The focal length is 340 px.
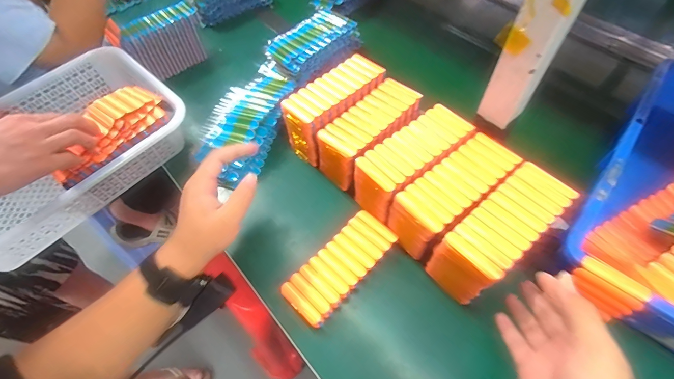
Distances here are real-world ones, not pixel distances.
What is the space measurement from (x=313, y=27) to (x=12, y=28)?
519 millimetres

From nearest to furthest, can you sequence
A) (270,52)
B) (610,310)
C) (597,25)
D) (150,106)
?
(610,310) < (150,106) < (270,52) < (597,25)

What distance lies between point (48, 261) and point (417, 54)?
3.119 feet

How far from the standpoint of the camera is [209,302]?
15.82 inches

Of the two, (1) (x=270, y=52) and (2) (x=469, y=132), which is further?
(1) (x=270, y=52)

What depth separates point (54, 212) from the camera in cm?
44.4

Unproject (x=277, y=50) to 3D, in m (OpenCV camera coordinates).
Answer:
(-0.106, -0.250, 0.611)

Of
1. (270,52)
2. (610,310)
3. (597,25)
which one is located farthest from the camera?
(597,25)

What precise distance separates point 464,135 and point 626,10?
0.973m

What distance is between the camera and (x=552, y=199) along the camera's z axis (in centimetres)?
37.9

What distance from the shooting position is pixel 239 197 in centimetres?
38.0

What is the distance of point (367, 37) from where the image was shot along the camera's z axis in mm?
841

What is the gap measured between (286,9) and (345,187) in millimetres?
631

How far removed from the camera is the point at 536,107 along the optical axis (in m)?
0.789

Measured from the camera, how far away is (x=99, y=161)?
457mm

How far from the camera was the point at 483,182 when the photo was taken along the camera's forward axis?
1.307 feet

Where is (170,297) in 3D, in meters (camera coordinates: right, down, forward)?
(-0.186, 0.121, 0.381)

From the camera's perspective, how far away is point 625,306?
345mm

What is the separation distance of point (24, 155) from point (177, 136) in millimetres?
189

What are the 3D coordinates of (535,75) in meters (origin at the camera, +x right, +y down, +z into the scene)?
(0.224, -0.128, 0.384)

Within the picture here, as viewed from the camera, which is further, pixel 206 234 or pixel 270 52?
pixel 270 52

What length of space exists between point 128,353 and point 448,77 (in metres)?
0.907
